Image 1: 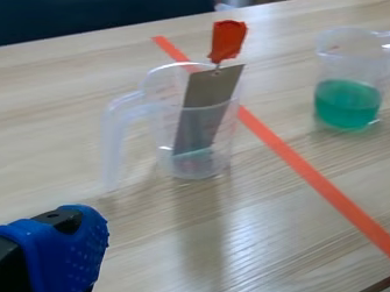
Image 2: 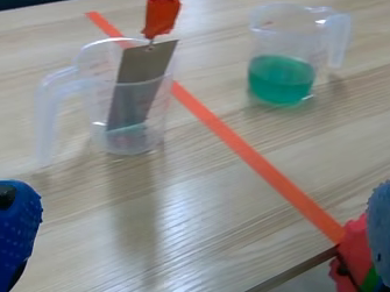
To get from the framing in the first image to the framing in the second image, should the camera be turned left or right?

right

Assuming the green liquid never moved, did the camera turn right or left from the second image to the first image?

left

